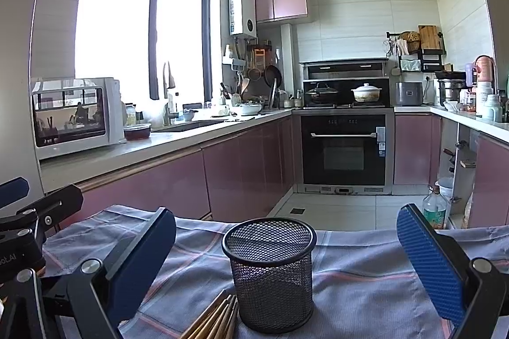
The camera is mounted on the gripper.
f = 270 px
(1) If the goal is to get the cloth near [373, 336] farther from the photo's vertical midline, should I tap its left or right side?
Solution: Left
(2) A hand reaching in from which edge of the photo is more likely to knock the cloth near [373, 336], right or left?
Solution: Right
